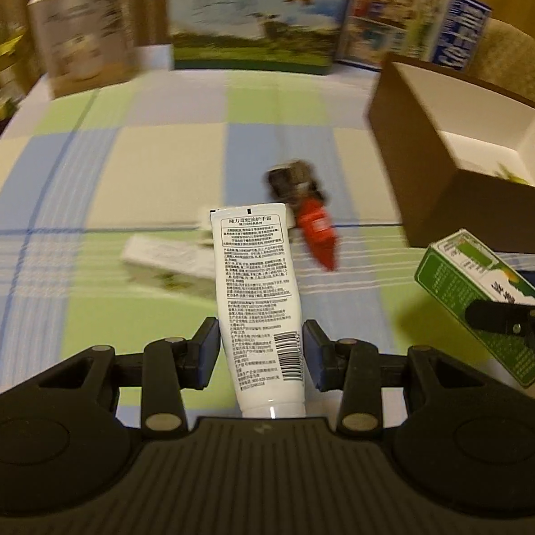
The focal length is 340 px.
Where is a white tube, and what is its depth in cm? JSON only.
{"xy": [257, 293], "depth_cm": 16.7}
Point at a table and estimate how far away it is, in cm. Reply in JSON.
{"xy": [135, 157], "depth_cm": 38.0}
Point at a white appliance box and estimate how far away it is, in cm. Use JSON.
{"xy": [81, 54], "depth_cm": 40.0}
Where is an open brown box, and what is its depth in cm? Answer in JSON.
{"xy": [474, 157], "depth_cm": 46.4}
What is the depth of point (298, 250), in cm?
33.1
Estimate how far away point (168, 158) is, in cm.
38.6
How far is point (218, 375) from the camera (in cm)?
25.3
